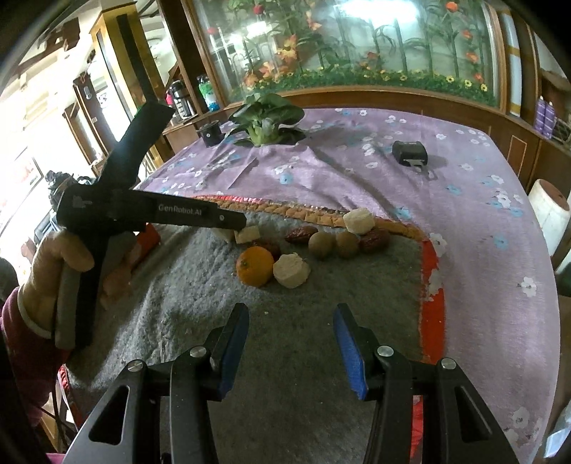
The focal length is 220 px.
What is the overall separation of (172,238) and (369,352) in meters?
0.277

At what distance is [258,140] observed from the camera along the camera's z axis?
0.395m

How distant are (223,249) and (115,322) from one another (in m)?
0.170

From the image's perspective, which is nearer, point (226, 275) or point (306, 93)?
point (226, 275)

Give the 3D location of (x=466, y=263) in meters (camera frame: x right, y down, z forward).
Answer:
(0.165, 0.009, 0.153)

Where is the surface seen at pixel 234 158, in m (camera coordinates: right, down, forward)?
(-0.112, -0.201, 0.424)

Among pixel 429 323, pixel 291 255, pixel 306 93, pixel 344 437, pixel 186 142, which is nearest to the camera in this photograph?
pixel 344 437

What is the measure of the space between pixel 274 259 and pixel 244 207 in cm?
10.4

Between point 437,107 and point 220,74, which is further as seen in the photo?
point 220,74

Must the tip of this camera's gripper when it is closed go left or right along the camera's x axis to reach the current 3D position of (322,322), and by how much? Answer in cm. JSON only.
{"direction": "right", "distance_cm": 2.5}

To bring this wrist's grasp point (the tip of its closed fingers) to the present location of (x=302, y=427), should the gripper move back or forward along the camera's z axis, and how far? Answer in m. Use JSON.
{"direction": "back", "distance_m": 0.020}

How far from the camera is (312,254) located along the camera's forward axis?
7.93 inches

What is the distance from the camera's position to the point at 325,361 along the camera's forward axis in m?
0.138

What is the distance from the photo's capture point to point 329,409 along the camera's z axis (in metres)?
0.114

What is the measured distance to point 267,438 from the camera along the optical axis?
108 millimetres

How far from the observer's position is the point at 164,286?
0.722 ft

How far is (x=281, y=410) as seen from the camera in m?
0.121

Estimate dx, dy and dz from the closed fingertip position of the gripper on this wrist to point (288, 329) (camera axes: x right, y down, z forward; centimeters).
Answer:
(0.0, 2.1, 3.2)

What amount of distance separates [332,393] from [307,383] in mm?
19

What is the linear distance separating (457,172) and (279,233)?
280mm

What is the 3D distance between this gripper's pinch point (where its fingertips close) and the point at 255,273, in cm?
5.9

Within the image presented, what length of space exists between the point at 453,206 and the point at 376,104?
1.082 metres

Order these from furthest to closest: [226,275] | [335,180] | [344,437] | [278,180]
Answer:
[278,180] → [335,180] → [226,275] → [344,437]

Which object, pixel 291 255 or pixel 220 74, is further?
pixel 220 74

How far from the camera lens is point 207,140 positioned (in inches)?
21.03

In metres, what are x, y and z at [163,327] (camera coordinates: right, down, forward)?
(-0.122, 0.073, 0.184)

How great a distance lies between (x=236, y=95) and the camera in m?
1.237
